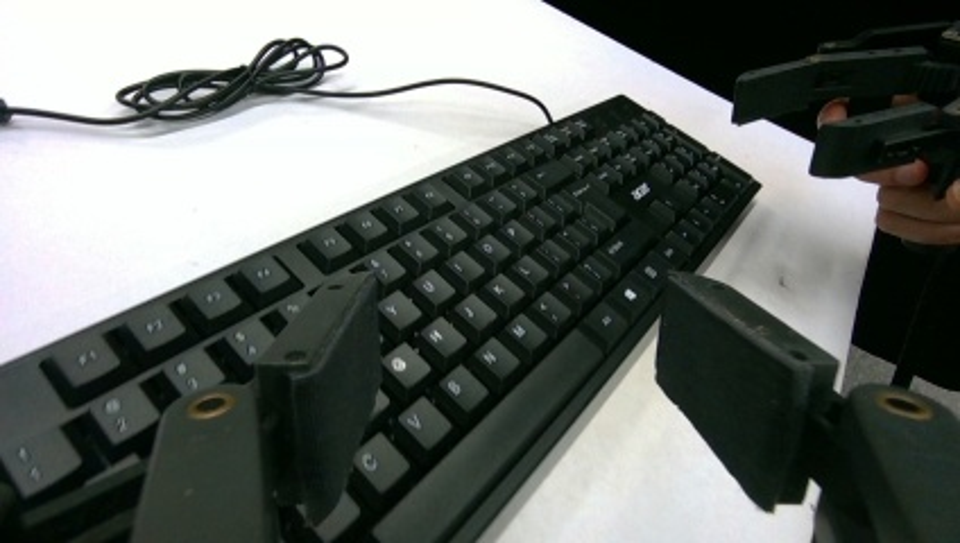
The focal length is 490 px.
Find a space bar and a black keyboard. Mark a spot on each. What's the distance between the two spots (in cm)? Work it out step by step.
Space bar: pixel (424, 516), depth ≈ 14.0 cm
Black keyboard: pixel (521, 250), depth ≈ 22.8 cm
Difference in the image plane ≈ 8.8 cm
Depth difference = 22.8 − 14.0 = 8.8 cm
Straight-line distance = √(difference in the image plane² + depth difference²) = √(8.8² + 8.8²) = 12.4 cm
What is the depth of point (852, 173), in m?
0.200
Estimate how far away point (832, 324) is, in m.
0.285
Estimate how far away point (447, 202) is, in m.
0.233
